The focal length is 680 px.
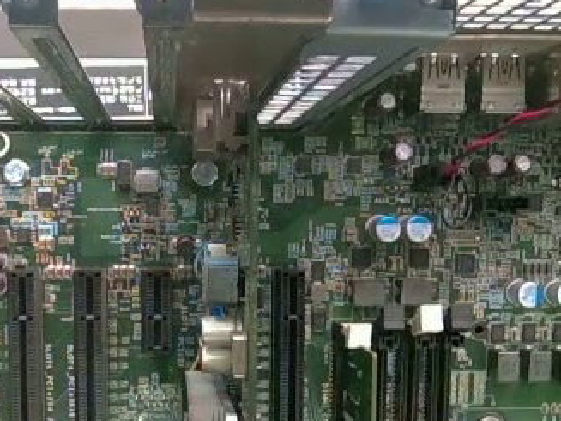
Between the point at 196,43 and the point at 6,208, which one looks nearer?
the point at 196,43

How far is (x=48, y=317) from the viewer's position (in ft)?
0.664

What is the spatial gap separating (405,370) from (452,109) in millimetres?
81

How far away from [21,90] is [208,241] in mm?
78

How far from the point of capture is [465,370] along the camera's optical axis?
0.224 m

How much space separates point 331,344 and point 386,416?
0.097 feet

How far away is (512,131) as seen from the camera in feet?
0.739

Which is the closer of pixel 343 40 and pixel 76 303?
pixel 343 40

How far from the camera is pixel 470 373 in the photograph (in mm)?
224

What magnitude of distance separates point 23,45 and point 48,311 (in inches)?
4.40

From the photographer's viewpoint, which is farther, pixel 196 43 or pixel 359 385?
pixel 359 385

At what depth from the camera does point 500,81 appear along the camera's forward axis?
211 millimetres

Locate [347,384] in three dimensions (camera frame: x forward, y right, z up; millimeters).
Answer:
(210, 20, -54)

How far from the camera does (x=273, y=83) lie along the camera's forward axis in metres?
0.143

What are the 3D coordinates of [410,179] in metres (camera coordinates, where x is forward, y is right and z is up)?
(0.222, 0.040, 0.009)

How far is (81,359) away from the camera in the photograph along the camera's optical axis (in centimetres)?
20.4

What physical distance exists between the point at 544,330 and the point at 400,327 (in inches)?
2.16

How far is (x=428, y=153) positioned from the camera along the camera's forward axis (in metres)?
0.223

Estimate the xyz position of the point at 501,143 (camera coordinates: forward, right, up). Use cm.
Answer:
(22.4, 6.8, 2.0)

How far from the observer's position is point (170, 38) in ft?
0.365

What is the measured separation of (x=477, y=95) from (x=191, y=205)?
0.298 ft

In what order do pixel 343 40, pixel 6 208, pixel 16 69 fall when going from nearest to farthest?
pixel 343 40
pixel 16 69
pixel 6 208

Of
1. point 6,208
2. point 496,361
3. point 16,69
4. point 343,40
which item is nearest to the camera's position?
point 343,40
